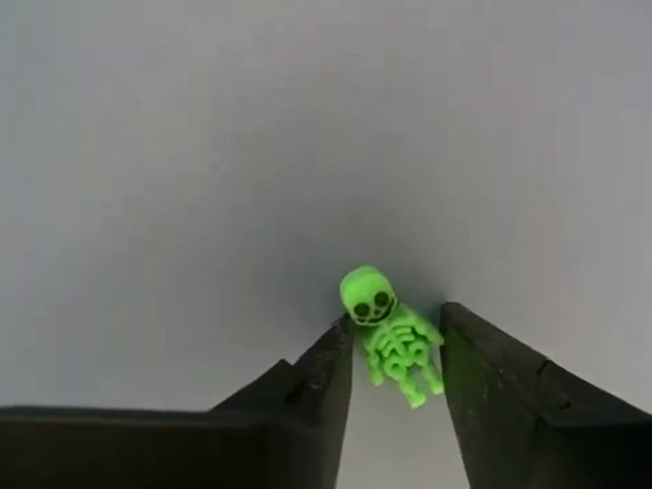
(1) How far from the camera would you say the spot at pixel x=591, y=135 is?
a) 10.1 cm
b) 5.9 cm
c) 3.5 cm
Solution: a)
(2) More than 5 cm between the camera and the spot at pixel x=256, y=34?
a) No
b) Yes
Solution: b)
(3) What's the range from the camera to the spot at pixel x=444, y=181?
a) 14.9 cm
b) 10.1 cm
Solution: b)
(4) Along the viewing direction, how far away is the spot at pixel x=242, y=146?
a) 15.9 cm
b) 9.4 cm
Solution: b)
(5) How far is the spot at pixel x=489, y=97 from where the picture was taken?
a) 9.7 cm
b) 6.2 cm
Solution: a)
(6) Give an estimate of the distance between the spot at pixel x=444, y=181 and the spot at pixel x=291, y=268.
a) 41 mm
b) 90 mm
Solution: a)
